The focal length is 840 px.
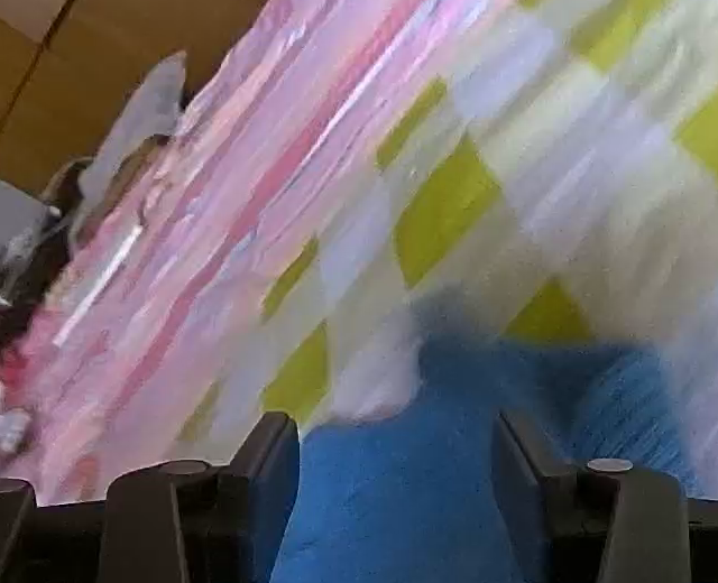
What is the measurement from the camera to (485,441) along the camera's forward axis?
23.8 centimetres

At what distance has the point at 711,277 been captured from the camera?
20.6cm

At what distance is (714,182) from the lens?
0.723 feet

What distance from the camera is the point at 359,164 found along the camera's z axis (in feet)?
1.541

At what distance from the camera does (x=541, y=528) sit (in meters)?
0.097

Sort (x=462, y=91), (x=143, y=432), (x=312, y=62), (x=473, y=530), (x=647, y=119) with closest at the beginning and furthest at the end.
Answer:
(x=473, y=530) < (x=647, y=119) < (x=462, y=91) < (x=143, y=432) < (x=312, y=62)

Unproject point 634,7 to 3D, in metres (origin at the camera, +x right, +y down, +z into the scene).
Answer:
(0.105, -0.108, 0.294)

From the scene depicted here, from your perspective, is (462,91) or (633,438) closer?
(633,438)

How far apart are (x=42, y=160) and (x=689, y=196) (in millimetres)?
2347

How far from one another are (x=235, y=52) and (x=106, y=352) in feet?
1.518

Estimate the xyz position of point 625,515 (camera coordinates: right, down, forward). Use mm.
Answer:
(28, 24, 85)

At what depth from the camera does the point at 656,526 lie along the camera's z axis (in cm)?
8.3

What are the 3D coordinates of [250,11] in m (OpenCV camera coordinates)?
(-0.294, -0.742, 2.135)

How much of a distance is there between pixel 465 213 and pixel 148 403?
40.0cm

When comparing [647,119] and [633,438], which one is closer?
[633,438]

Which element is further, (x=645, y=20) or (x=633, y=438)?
(x=645, y=20)

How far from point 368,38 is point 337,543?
1.407 ft

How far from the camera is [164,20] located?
2120 mm

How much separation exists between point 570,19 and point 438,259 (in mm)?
121

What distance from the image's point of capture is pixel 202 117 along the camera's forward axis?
1056 mm

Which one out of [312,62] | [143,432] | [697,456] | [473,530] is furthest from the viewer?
[312,62]

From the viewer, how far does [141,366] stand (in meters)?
0.723

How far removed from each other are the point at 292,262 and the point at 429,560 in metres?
0.279
